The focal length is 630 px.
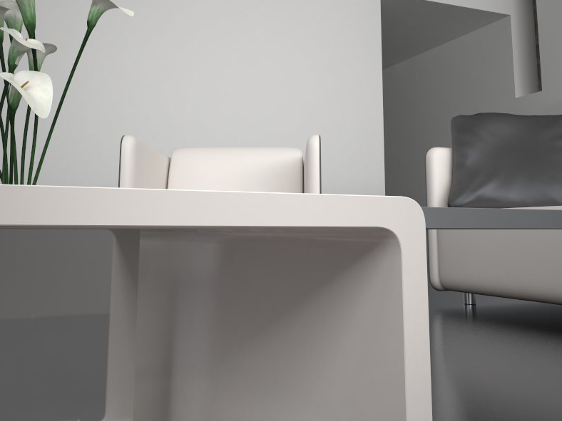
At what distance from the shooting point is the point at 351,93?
4.90 meters

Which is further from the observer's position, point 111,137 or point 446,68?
point 446,68

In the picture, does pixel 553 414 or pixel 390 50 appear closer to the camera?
pixel 553 414

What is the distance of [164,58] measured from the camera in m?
4.31

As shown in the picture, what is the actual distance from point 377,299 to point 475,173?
7.88 feet

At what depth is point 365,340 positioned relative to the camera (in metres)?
0.35

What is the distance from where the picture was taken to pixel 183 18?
437cm

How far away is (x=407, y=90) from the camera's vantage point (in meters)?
7.11

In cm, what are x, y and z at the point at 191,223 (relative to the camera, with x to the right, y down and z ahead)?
(-4, 1, 27)

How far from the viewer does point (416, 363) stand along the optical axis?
0.32 m

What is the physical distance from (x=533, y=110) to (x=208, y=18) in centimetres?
293

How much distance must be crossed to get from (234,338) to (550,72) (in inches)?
211

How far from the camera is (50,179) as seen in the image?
4005 millimetres

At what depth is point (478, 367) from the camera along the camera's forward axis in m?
1.44

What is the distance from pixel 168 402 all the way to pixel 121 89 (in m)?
3.77

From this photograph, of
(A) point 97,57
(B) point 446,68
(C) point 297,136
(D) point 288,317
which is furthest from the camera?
(B) point 446,68

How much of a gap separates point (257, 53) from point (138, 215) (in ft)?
14.7

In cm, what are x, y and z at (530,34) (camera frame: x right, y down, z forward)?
(233, -163, 568)

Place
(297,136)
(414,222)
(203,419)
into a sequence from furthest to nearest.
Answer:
1. (297,136)
2. (203,419)
3. (414,222)

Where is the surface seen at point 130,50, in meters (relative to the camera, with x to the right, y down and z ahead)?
(-1.03, -1.09, 4.22)

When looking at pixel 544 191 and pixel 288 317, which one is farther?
pixel 544 191

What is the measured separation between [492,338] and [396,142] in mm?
5687

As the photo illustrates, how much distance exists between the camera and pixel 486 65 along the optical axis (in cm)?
590
